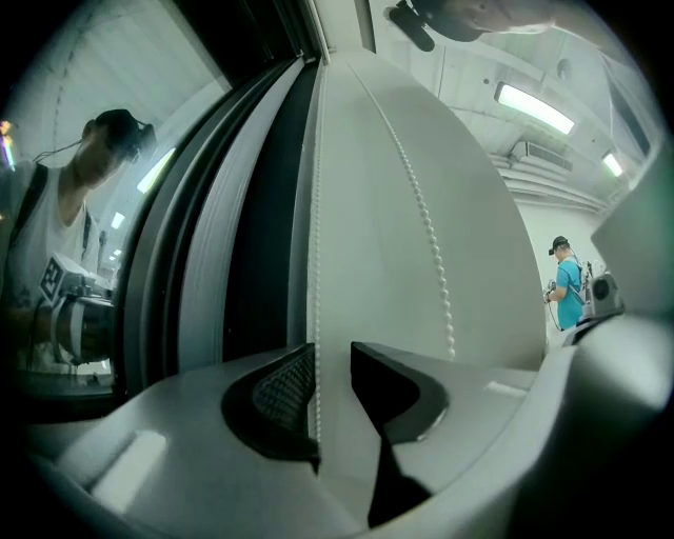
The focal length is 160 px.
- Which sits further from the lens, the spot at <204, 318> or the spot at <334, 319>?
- The spot at <334, 319>
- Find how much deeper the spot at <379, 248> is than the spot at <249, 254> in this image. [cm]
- 2.8 centimeters
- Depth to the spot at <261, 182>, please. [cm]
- 12.4 centimeters
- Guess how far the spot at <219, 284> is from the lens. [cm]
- 8.9 centimeters
